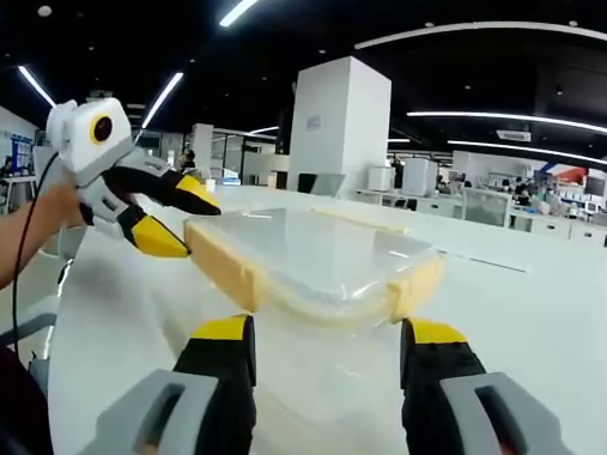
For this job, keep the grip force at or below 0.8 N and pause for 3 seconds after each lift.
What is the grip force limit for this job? 0.8 N
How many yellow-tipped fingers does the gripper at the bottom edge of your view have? Two
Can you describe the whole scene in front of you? A clear, shallow plastic container or lid with tan edge pieces is in front of my gripper, above a white tabletop. On the left, a person's arm is beside another white gripper with black and yellow fingers. Behind are a large white pillar, desks and long ceiling lights under a dark ceiling.
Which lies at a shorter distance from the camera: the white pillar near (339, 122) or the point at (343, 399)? point at (343, 399)
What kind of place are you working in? A large open-plan office or lab
